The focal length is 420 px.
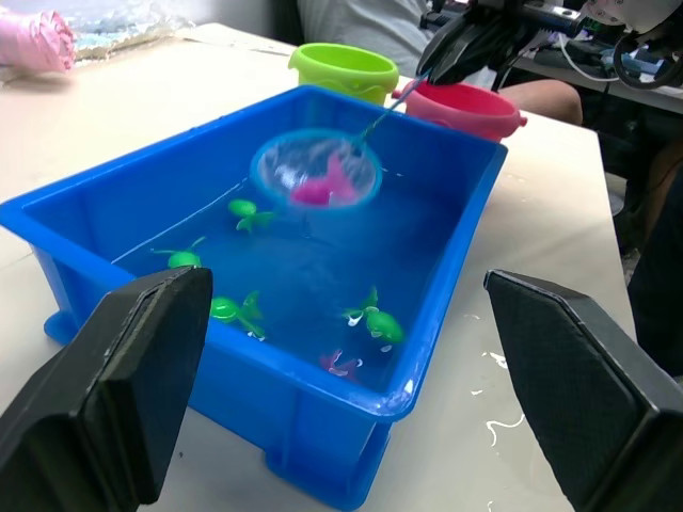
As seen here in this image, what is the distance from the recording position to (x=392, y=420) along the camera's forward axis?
5.12 inches

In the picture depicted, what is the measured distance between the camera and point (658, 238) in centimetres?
80.1

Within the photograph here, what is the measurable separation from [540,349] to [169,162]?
240mm

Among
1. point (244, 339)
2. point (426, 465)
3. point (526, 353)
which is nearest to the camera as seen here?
point (526, 353)

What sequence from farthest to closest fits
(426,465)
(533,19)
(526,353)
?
(533,19) > (426,465) > (526,353)

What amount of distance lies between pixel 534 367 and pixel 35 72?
634 millimetres

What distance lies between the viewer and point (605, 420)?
6.0 centimetres

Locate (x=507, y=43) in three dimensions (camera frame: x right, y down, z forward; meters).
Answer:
(0.110, -0.135, 0.268)

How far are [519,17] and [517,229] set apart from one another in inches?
7.76

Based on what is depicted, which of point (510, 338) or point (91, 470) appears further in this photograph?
point (510, 338)

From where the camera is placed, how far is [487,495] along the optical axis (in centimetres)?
19.1

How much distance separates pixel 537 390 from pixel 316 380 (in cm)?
7.4

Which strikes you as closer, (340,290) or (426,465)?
(426,465)

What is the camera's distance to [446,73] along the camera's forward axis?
0.853ft

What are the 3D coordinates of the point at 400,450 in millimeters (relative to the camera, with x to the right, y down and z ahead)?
(31, 96, 203)

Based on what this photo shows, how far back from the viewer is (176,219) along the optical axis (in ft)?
0.91

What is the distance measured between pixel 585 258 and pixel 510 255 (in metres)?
0.08

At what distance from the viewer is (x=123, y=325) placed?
64mm

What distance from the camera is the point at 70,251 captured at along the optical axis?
0.536 feet

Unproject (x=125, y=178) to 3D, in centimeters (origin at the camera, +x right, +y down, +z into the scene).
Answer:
(-11.7, -4.1, 23.3)

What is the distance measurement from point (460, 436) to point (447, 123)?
0.877ft

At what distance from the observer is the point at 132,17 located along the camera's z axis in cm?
74.3

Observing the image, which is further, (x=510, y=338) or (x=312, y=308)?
(x=312, y=308)
